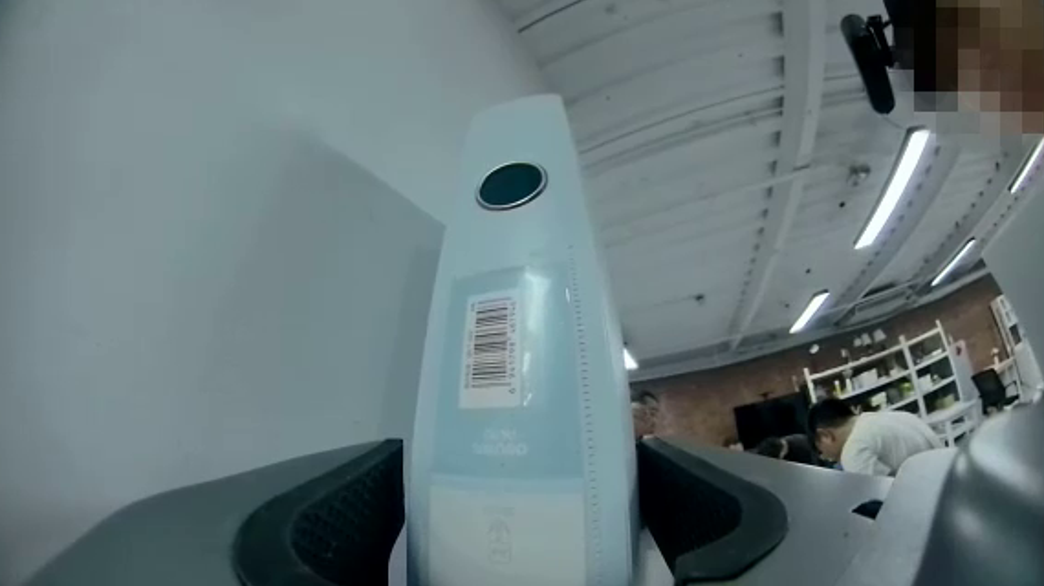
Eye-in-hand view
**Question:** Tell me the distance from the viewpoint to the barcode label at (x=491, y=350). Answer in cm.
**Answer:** Depth: 7.6cm.

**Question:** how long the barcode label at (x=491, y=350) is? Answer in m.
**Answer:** Approximately 0.033m.

